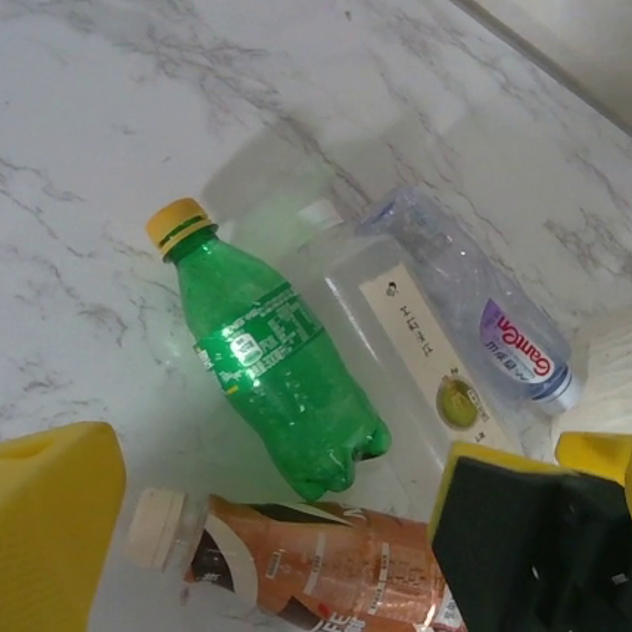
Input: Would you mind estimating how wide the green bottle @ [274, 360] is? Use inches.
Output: 2.1 in.
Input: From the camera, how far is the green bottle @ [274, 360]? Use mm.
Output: 266 mm.
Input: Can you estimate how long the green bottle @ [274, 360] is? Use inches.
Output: 6.3 in.
